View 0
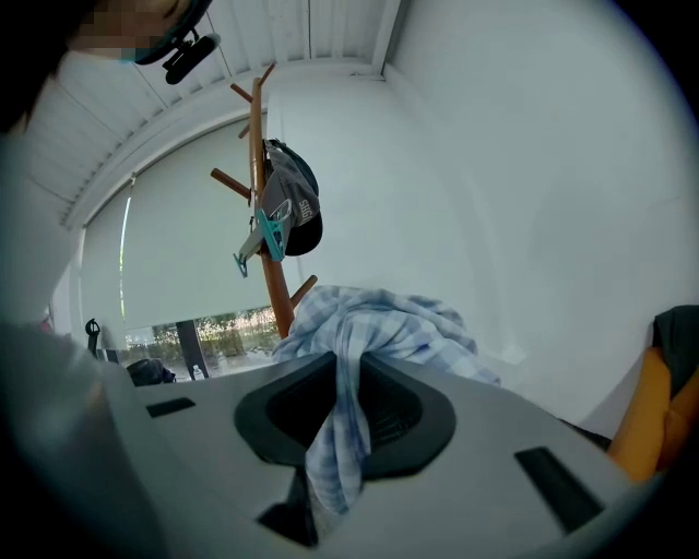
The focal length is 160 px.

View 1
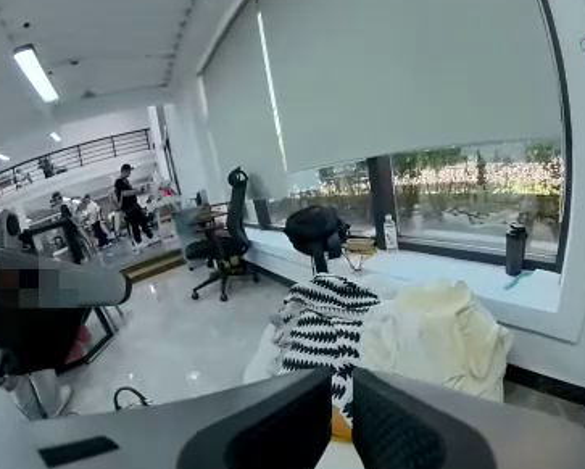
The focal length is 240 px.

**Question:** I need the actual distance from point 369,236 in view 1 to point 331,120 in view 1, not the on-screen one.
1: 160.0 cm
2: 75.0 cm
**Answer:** 2

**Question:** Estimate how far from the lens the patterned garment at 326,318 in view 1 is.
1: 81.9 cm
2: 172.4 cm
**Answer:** 1

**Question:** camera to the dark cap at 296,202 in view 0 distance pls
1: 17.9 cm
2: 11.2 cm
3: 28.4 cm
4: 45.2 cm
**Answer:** 3

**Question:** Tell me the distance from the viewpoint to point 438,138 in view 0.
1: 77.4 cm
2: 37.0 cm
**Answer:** 1

